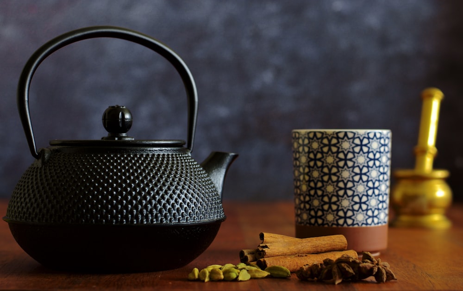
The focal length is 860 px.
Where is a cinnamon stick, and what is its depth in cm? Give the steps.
Location: (302, 259)
Edge pixels: (258, 264), (356, 253)
Span in pixels = sqrt((356 - 258)^2 + (264 - 253)^2) = 99 px
True span: about 6.8 cm
Distance = focal length * true span / span in pixels = 860 * 6.8 / 99 = 59.1 cm
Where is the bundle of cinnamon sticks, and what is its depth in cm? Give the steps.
Location: (295, 250)
Edge pixels: (239, 254), (356, 251)
Span in pixels = sqrt((356 - 239)^2 + (254 - 251)^2) = 117 px
True span: about 8.2 cm
Distance = focal length * true span / span in pixels = 860 * 8.2 / 117 = 60.3 cm
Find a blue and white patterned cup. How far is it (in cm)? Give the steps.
Location: (343, 185)
Edge pixels: (330, 129), (359, 251)
Span in pixels = sqrt((359 - 330)^2 + (251 - 129)^2) = 125 px
True span: about 9.6 cm
Distance = focal length * true span / span in pixels = 860 * 9.6 / 125 = 66.0 cm
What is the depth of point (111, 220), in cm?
54.2
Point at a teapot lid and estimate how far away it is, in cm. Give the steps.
Location: (118, 133)
Edge pixels: (50, 141), (185, 142)
Span in pixels = sqrt((185 - 50)^2 + (142 - 141)^2) = 135 px
True span: about 9.2 cm
Distance = focal length * true span / span in pixels = 860 * 9.2 / 135 = 58.6 cm
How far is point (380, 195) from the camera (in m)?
0.664
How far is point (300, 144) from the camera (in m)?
0.672
